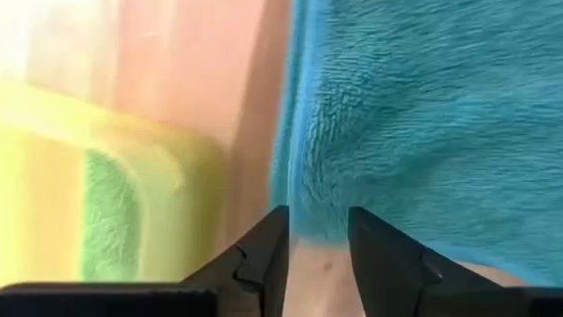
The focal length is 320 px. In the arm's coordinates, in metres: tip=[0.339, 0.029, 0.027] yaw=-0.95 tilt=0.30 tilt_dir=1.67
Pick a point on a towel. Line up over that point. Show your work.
Towel: pixel (442, 125)
Spot straight below the gripper: (336, 198)
Gap right in the picture ~ 0.040 m
Gap up in the picture ~ 0.032 m
Picture right, in the arm's axes = (cos(yaw), sin(yaw)) = (cos(-0.95), sin(-0.95)) = (0.582, -0.813)
Picture up, in the arm's axes = (-sin(yaw), cos(yaw)) = (0.813, 0.582)
Move = gap right * picture right + gap up * picture up = 0.040 * (0.582, -0.813) + 0.032 * (0.813, 0.582) = (0.049, -0.014) m
New position = tip + move = (0.339, 0.029) + (0.049, -0.014) = (0.388, 0.015) m
Length of the move = sqrt(0.049**2 + (-0.014)**2) = 0.051 m
Lined up already (within 0.02 m)? 0.051 >= 0.02, so no
